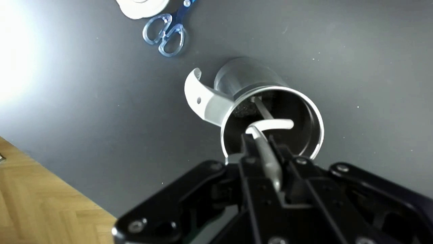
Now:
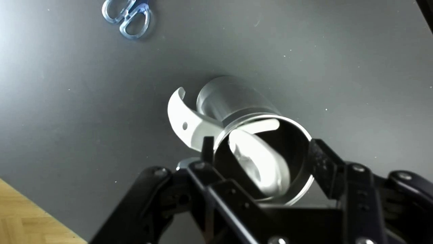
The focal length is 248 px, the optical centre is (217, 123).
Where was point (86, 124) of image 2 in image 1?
[134, 134]
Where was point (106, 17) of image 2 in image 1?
[146, 39]
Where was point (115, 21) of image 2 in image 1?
[154, 42]
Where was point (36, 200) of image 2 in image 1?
[97, 200]
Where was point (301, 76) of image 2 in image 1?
[331, 76]
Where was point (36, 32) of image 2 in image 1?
[88, 58]
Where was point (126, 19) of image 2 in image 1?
[163, 39]
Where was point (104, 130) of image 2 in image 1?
[150, 139]
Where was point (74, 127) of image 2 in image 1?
[125, 138]
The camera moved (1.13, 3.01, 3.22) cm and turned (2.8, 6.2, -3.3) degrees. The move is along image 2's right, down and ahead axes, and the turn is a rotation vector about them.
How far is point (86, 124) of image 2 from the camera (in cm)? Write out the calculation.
Match in image 1: (134, 134)
Lens distortion: small
Without the rotation = (134, 134) rotated by (-2.8, -6.2, 3.3) degrees = (102, 141)
Disparity in y = 141 - 124 = 17 px
Pixels from centre = 141 - 123 = 18 px
Depth = (focal length · move down - pixels from centre · move ahead) / disparity = (248 · 3.01 - 18 · 3.22) / 17 = (746.48 - 57.96) / 17 = 688.52 / 17 = 40.5 cm
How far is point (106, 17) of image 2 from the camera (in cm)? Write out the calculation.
Match in image 1: (146, 39)
Lens distortion: small
Without the rotation = (146, 39) rotated by (-2.8, -6.2, 3.3) degrees = (122, 45)
Disparity in y = 45 - 17 = 28 px
Pixels from centre = 45 - 123 = -78 px
Depth = (focal length · move down - pixels from centre · move ahead) / disparity = (248 · 3.01 - (-78) · 3.22) / 28 = (746.48 - (-251.16)) / 28 = 997.64 / 28 = 35.6 cm
